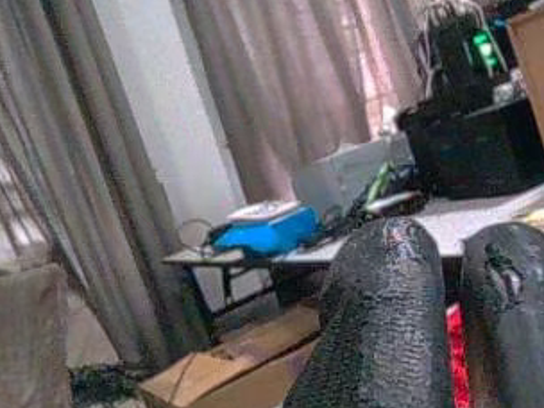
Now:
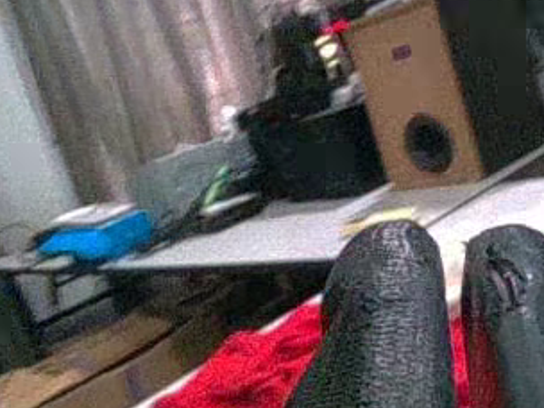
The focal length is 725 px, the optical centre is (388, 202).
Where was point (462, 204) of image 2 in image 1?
out of view
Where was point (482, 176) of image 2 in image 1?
out of view
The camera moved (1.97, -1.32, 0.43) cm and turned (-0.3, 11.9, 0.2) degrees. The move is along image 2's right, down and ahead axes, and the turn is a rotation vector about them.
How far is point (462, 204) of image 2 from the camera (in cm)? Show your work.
Same point in image 1: out of view, so can't triangulate
Depth by eye ≈ 112.5 cm
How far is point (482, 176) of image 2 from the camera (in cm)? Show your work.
Same point in image 1: out of view, so can't triangulate
Depth by eye ≈ 123.8 cm
